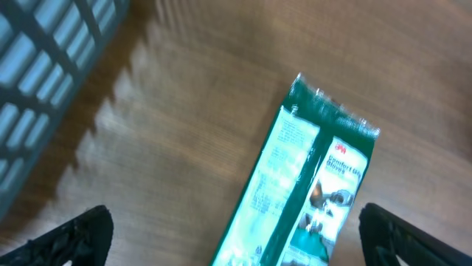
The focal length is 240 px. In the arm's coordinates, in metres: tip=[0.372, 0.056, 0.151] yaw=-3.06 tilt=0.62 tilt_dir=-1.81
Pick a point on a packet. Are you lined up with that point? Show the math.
Packet: pixel (300, 188)
Spot straight below the gripper: (201, 183)
Offset right in the image ≈ 0.111 m
Offset up in the image ≈ -0.005 m
Image right, in the arm's axes = (cos(yaw), sin(yaw)) = (cos(-3.06), sin(-3.06)) = (-0.997, -0.082)
Image up, in the arm's axes = (-sin(yaw), cos(yaw)) = (0.082, -0.997)
Move = offset right * image right + offset up * image up = 0.111 * (-0.997, -0.082) + (-0.005) * (0.082, -0.997) = (-0.111, -0.004) m
New position = tip + move = (0.372, 0.056) + (-0.111, -0.004) = (0.261, 0.052) m
Distance to move = sqrt((-0.111)^2 + (-0.004)^2) = 0.111 m
Lined up (within 0.02 m)? 0.111 >= 0.02, so no
